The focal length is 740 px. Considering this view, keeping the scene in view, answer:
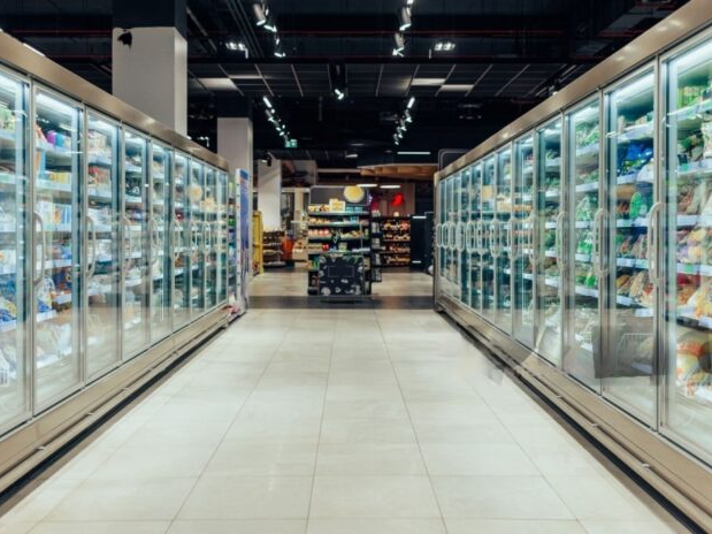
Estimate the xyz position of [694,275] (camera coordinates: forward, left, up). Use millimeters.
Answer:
(3592, -1645, -42)

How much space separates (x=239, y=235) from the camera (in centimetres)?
1188

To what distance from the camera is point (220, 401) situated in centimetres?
552

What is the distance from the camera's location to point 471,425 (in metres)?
4.81

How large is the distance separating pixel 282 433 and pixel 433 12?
10.0 m

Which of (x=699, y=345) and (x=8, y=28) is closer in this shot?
(x=699, y=345)

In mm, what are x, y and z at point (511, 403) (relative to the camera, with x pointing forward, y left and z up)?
(5477, -1153, -1013)

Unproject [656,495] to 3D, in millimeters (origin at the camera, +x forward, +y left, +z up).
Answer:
(3471, -1411, -1074)

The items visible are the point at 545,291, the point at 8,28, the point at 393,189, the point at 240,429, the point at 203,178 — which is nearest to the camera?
the point at 240,429

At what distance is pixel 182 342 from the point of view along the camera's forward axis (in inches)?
290

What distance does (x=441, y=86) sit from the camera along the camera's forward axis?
15.9 m

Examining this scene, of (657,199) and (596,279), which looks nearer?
(657,199)

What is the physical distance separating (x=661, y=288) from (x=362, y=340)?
5663mm

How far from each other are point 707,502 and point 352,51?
11883mm

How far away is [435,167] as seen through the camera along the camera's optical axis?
79.6 feet

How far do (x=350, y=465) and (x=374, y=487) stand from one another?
37 centimetres

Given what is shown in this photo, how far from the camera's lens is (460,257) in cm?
1044

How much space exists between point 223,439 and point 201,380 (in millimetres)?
1980

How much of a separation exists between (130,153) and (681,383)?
4.80 meters

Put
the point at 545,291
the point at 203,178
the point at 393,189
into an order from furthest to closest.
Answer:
the point at 393,189, the point at 203,178, the point at 545,291

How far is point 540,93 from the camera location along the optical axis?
16436 mm

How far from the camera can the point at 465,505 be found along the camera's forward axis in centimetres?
333
